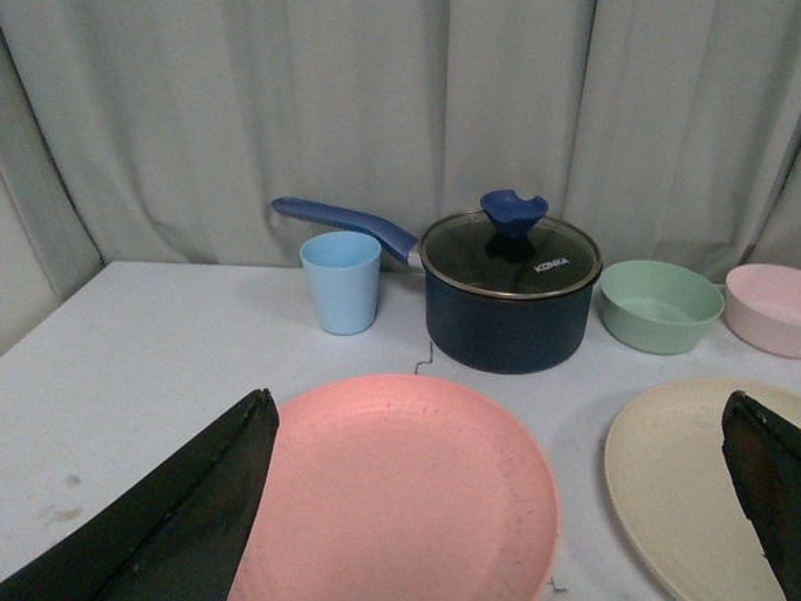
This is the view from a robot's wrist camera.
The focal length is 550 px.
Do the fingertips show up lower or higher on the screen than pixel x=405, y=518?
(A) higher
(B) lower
(A) higher
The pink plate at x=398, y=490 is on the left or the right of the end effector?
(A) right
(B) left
(B) left
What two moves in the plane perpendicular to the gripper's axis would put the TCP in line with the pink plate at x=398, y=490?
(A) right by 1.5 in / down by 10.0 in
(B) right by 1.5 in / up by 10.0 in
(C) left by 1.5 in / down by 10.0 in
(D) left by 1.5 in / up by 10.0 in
(C) left by 1.5 in / down by 10.0 in
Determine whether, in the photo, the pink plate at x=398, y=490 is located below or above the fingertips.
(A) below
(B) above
(A) below
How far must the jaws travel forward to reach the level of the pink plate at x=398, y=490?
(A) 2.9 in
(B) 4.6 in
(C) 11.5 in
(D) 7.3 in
(D) 7.3 in
